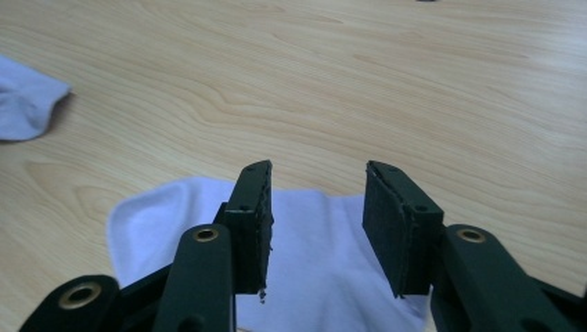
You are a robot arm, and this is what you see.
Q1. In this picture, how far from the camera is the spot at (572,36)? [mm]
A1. 280

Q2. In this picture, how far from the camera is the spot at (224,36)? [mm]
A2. 320

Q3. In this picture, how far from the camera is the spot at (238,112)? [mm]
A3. 245

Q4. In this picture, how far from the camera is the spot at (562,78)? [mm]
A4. 245

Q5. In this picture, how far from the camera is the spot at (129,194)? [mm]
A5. 202

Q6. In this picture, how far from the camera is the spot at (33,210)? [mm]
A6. 198

